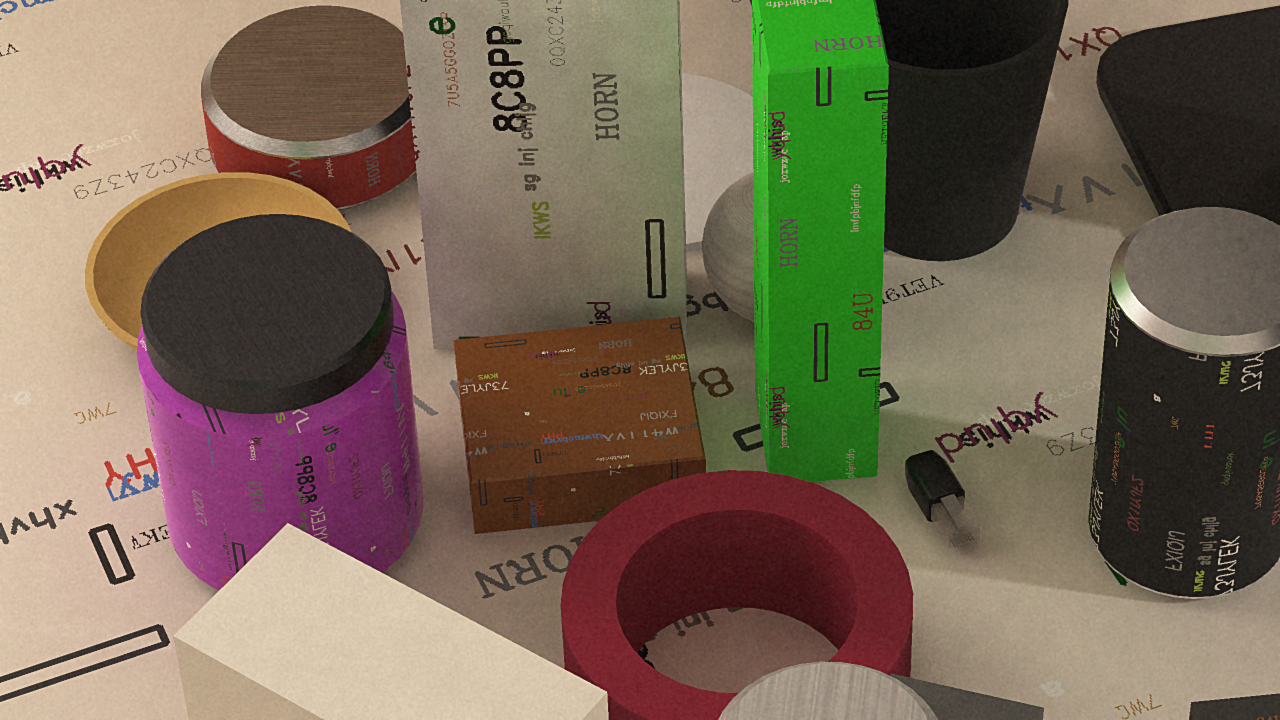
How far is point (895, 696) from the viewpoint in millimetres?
1011

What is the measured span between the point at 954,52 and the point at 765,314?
17.9 centimetres

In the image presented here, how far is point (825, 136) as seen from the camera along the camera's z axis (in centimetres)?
112.2

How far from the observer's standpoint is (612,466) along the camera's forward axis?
1.207 metres

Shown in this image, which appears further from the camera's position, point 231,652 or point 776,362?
point 776,362

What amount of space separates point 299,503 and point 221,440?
0.036 meters

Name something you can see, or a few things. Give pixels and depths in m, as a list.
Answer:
- cup [962,118]: 1.248 m

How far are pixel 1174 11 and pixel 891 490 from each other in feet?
0.909

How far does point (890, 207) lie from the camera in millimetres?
1295

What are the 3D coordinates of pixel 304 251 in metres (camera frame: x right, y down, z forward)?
(-0.108, -0.035, 1.168)

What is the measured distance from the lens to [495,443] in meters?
1.216

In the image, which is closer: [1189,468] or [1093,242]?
[1189,468]

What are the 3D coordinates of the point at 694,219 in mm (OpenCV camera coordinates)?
(20, -51, 1323)

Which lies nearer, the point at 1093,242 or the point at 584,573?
the point at 584,573

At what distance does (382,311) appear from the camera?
3.768 ft

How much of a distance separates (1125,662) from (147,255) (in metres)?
0.387

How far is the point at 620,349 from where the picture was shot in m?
1.245

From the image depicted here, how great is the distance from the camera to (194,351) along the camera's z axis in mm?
1138
